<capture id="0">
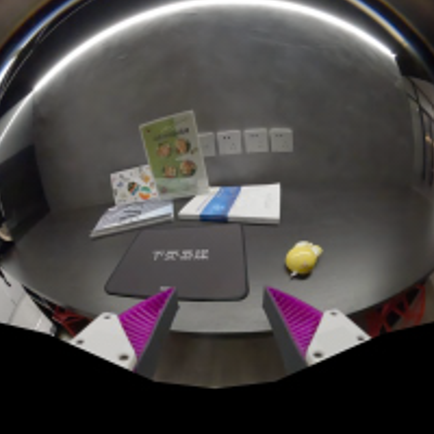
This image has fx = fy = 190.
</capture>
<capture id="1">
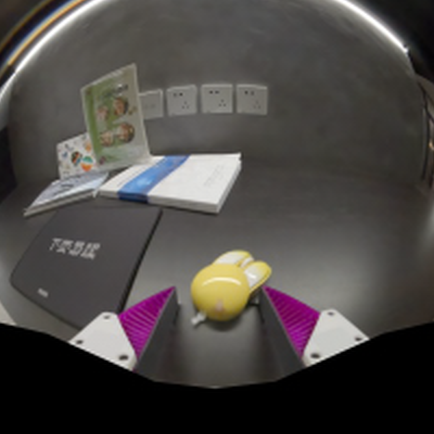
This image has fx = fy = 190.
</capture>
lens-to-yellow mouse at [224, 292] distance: 16.2cm
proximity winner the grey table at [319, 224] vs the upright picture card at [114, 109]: the grey table
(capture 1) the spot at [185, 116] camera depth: 50.0cm
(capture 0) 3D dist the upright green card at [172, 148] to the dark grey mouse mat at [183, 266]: 43.8cm
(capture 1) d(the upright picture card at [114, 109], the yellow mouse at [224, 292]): 54.5cm
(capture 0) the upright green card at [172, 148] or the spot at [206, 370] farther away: the spot at [206, 370]
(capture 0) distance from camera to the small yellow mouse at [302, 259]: 31.6cm
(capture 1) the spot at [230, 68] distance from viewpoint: 41.1cm
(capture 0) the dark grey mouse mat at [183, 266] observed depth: 38.4cm
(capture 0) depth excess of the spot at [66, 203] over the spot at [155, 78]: 28.2cm
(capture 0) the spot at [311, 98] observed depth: 57.0cm
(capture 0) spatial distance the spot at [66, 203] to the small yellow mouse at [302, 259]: 119.6cm
